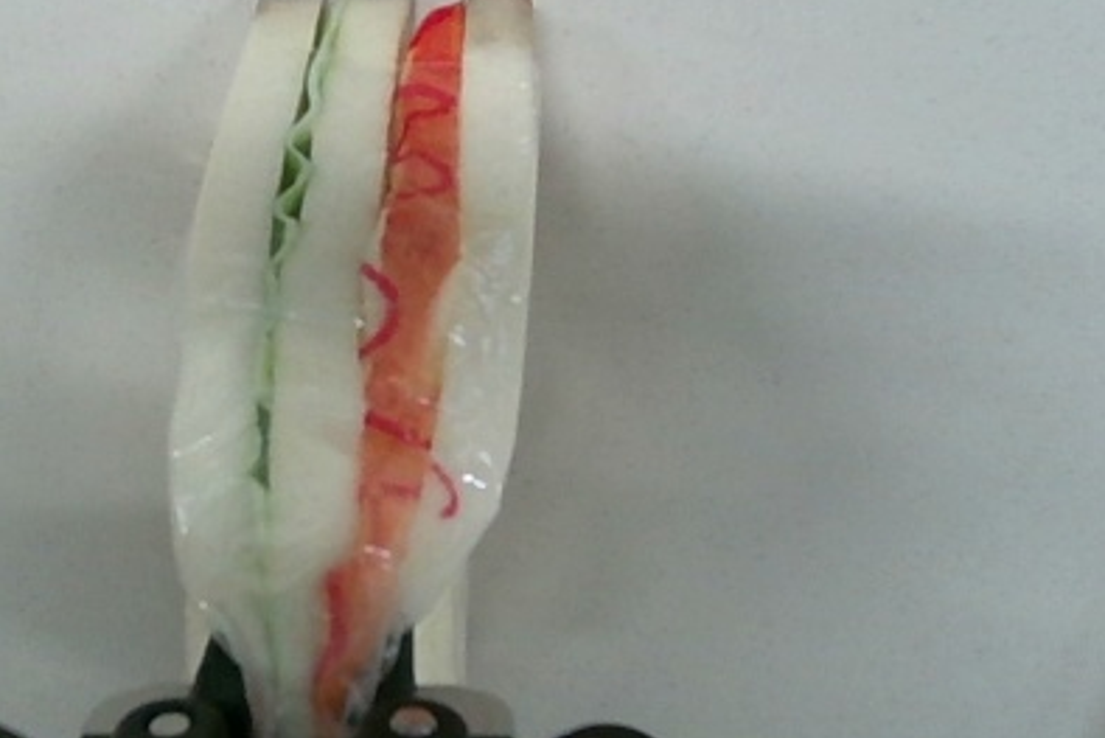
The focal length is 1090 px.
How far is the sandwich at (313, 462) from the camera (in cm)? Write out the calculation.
True size: about 4.1 cm
Edges: (170, 449), (505, 480)
Size in the image = sqrt((505 - 170)^2 + (480 - 449)^2) = 336 px
Depth = focal length * true size / size in the image = 1090 * 4.1 / 336 = 13.3 cm
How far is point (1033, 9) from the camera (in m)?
0.189
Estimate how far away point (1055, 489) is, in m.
0.215
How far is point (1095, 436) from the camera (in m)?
0.212
